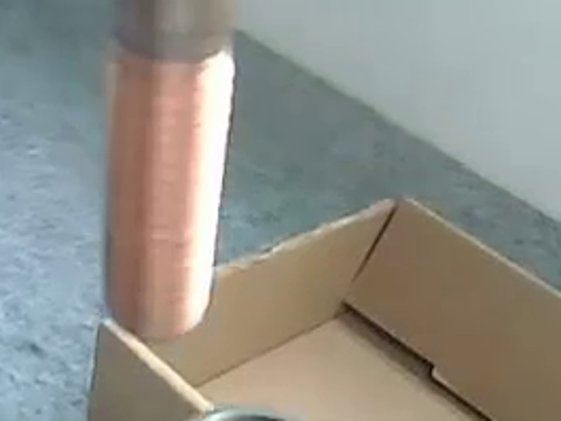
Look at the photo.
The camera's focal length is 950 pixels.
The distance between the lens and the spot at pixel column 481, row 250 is 36.3 centimeters.
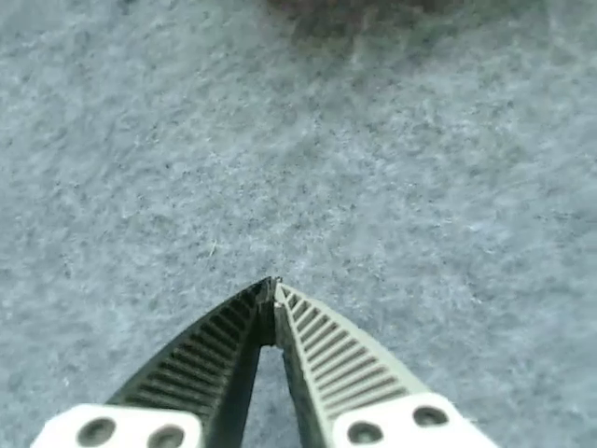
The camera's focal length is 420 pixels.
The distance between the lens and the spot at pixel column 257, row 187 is 14.2 centimeters.
